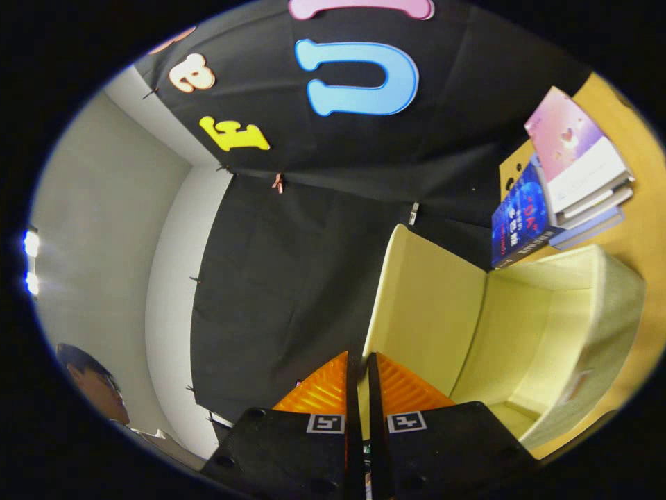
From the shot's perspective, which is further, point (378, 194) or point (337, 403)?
point (378, 194)

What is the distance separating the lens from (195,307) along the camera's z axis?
3.871 feet

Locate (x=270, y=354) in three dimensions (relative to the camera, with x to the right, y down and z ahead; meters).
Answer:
(-0.325, 0.584, 0.993)

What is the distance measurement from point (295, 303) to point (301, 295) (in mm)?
52

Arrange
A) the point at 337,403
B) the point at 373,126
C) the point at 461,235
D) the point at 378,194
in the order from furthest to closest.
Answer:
the point at 378,194
the point at 461,235
the point at 373,126
the point at 337,403

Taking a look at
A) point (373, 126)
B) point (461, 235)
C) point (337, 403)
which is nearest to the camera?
point (337, 403)

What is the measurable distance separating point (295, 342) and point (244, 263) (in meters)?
0.528

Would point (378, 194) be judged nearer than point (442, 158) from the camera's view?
No

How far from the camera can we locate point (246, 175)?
4.252ft

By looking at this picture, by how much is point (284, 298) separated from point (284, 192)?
0.641 m

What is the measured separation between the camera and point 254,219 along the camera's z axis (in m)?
1.200

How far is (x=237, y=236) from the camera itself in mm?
1205

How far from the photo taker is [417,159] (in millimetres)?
751

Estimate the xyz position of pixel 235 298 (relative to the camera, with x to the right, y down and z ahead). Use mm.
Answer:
(-525, 289, 1111)

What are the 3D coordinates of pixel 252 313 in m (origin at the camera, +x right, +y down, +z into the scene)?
(-0.418, 0.360, 1.065)

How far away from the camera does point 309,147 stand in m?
0.860

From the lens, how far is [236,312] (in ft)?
3.574

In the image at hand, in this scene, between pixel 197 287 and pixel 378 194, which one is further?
pixel 197 287

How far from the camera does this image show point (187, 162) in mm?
1797

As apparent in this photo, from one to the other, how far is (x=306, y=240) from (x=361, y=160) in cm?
49.2

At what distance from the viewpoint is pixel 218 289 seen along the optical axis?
1155mm

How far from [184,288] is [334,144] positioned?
1.450m

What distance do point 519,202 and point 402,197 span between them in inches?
25.57
